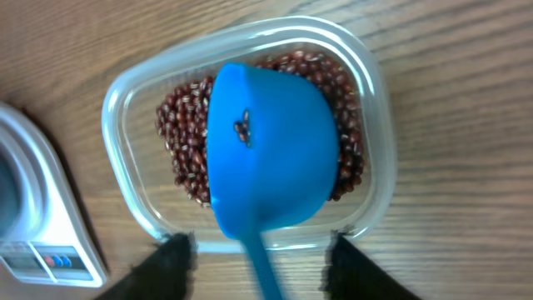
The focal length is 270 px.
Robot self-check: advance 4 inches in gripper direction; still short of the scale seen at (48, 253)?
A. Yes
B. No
A.
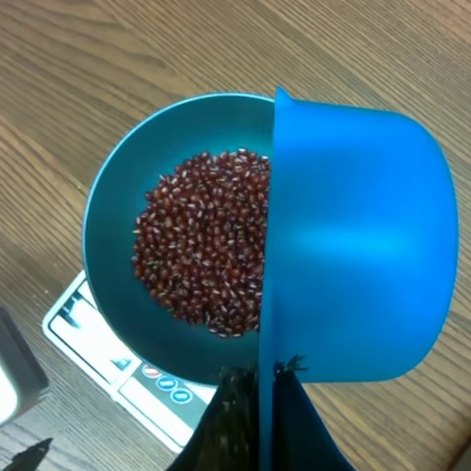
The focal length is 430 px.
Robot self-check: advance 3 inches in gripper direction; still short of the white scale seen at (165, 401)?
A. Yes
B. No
A.
